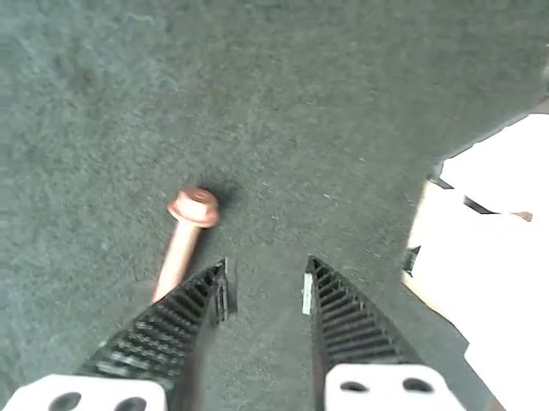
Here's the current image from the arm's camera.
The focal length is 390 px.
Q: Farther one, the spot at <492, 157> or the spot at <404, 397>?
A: the spot at <492, 157>
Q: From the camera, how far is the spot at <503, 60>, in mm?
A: 163 millimeters
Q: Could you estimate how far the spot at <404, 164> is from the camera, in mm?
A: 176 millimeters
